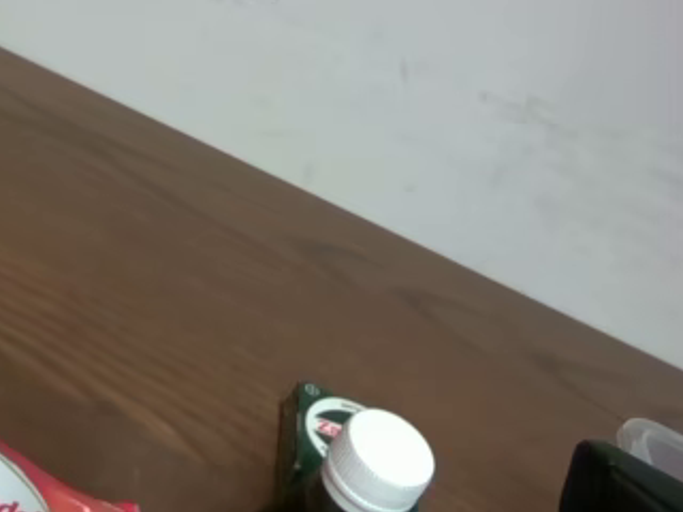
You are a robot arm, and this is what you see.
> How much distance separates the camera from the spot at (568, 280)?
Its depth is about 633 mm.
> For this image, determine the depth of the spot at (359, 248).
It's roughly 582 mm from the lens.
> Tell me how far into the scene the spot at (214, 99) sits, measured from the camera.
It's about 601 mm away.
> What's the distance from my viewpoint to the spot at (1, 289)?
Roughly 350 mm from the viewpoint.
